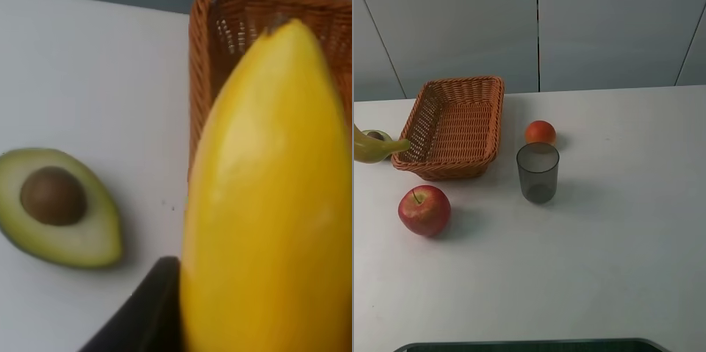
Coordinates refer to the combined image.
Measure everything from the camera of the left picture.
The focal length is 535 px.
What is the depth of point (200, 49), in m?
0.373
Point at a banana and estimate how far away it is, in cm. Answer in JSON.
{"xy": [271, 194], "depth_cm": 8.0}
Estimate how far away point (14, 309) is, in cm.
32.1
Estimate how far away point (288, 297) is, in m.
0.080
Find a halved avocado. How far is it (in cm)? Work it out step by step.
Pixel: (55, 206)
Edge pixels: (55, 150), (55, 263)
Size in the image = 263 - 150 = 113 px
Real size: about 7.2 cm
Depth = focal length * real size / size in the image = 535 * 7.2 / 113 = 34.1 cm
